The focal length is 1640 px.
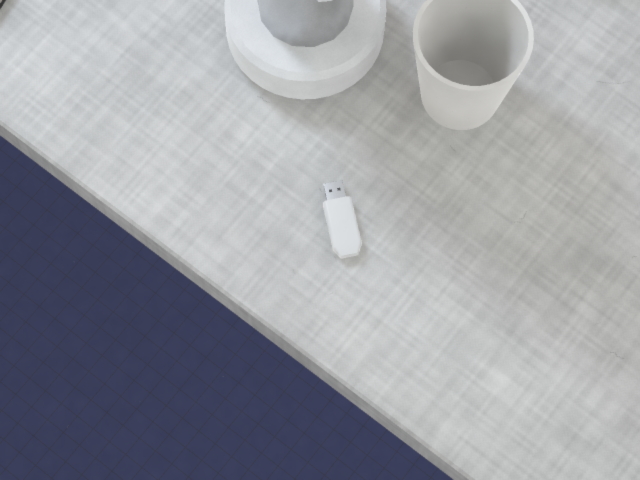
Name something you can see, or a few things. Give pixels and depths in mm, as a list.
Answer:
- USB stick [341,220]: 1001 mm

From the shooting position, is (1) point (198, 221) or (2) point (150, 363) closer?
(1) point (198, 221)

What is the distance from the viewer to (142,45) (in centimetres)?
104.8

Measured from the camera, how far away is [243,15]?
101.7 centimetres

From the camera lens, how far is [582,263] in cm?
100.3

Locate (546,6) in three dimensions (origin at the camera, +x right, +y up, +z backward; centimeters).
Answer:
(14.7, 15.1, -106.1)

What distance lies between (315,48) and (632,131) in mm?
207

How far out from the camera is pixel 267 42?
39.82 inches

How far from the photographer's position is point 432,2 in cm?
97.0

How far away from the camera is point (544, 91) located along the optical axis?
104.1cm

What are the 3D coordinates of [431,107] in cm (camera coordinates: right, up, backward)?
(6.9, 8.2, -101.4)

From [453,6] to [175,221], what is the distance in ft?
0.703

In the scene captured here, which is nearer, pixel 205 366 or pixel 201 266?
pixel 201 266

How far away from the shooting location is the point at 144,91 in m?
1.038

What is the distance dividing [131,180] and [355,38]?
0.539ft

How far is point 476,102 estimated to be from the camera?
0.973 meters

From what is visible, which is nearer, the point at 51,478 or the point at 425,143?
the point at 425,143

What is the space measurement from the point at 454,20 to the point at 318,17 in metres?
0.087
